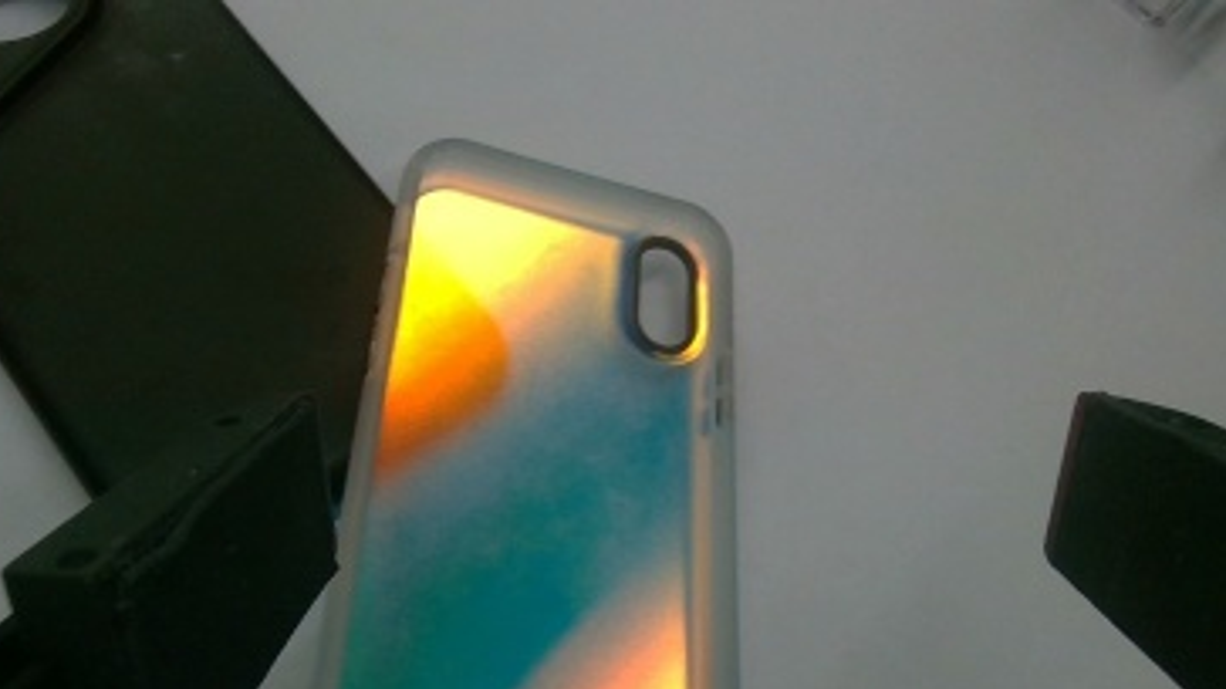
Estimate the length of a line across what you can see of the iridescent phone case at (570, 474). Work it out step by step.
True span ≈ 8.1 cm
Edge pixels: (352, 474), (734, 474)
Span in the image = 734 - 352 = 382 px
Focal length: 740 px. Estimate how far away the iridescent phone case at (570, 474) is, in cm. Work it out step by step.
Distance from the camera = focal length * true span / span in the image = 740 * 8.1 / 382 = 15.7 cm
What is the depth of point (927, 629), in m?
0.162
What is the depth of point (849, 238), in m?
0.204
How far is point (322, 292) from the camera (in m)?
0.147
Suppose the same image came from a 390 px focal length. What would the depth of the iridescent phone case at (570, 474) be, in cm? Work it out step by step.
Distance from the camera = focal length * true span / span in the image = 390 * 8.1 / 382 = 8.3 cm
